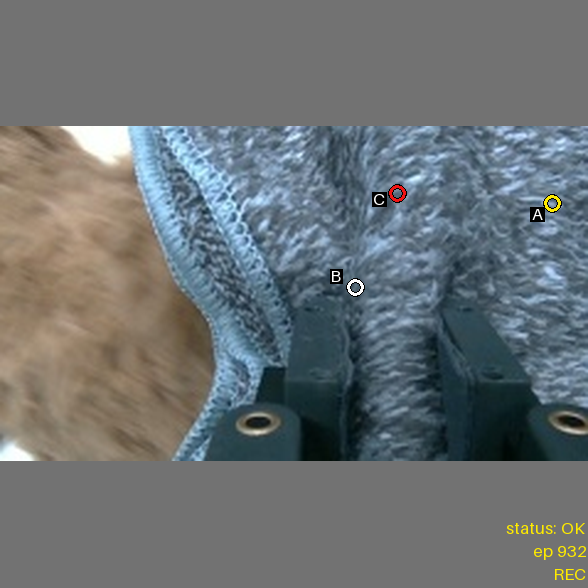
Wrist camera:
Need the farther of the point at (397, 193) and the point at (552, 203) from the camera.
the point at (552, 203)
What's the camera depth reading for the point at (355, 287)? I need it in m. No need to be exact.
0.09 m
